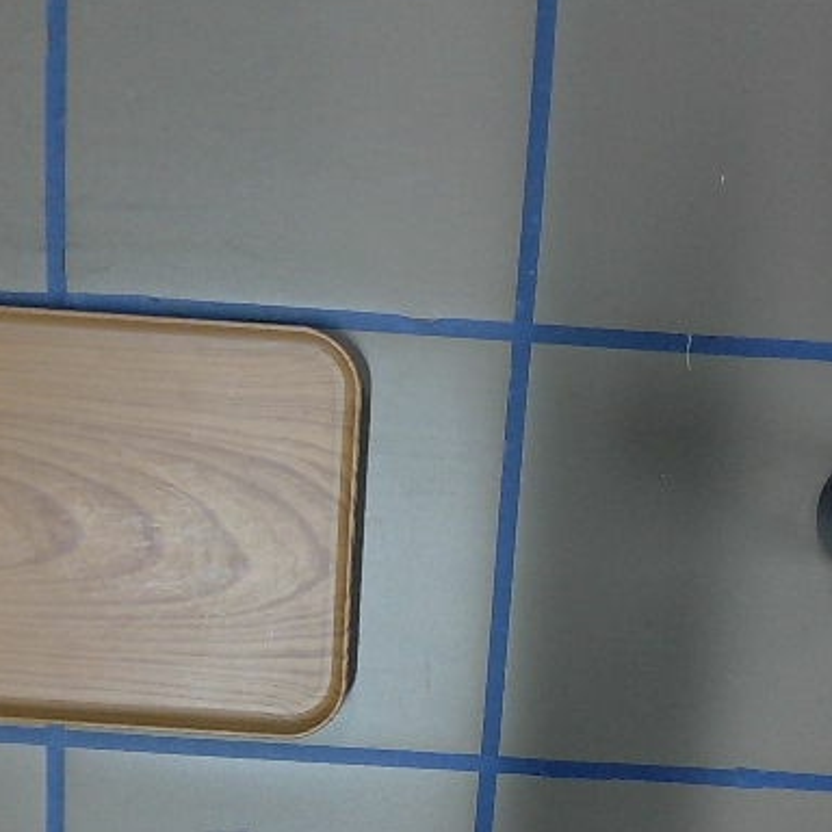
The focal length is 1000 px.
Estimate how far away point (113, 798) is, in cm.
56.2
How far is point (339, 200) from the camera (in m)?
0.512
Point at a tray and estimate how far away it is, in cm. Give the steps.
Pixel: (57, 514)
Edges: (48, 718), (74, 312)
Size in pixels = sqrt((74 - 48)**2 + (718 - 312)**2) = 407 px
True size ~ 22.2 cm
Distance from the camera = focal length * true size / size in pixels = 1000 * 22.2 / 407 = 54.5 cm
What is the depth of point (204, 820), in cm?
56.5
